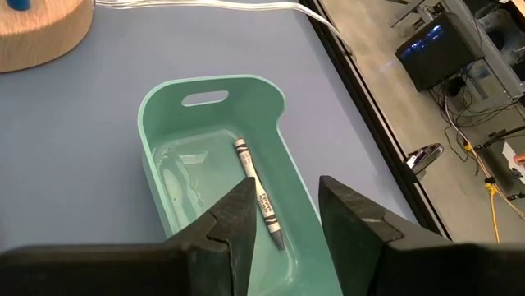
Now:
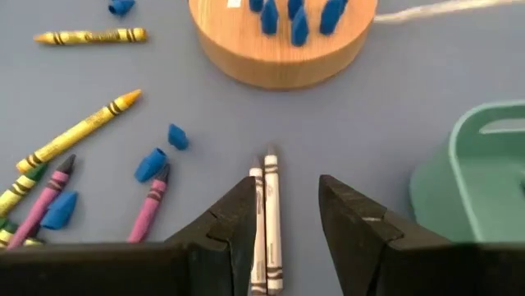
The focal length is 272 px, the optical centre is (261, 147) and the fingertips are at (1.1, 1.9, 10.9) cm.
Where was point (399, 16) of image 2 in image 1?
[123, 2]
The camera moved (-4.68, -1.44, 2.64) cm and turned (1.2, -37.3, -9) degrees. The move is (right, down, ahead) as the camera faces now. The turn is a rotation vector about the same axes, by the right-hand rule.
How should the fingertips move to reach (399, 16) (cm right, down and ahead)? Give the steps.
Match in image 1: (123, 2)
Lens distortion: small
Without the rotation = (123, 2) rotated by (-1.2, 37.3, 9) degrees = (332, 15)
Parallax in x = 332 − 399 = -67 px
Pixels from centre = 332 − 261 = 71 px
Depth = (focal length × move right − pixels from centre × move ahead) / parallax = (272 × (-4.68) − 71 × 2.64) / (-67) = (-1272.96 − 187.44) / (-67) = -1460.4 / (-67) = 21.8 cm
Right of the camera ≈ 11.2 cm
Down from the camera ≈ -10.6 cm
Offset = (right, down, depth) − fingertips = (11.2, -10.6, 21.8) − (1.1, 1.9, 10.9) = (10.1, -12.5, 10.9) cm
Between the fingers? no
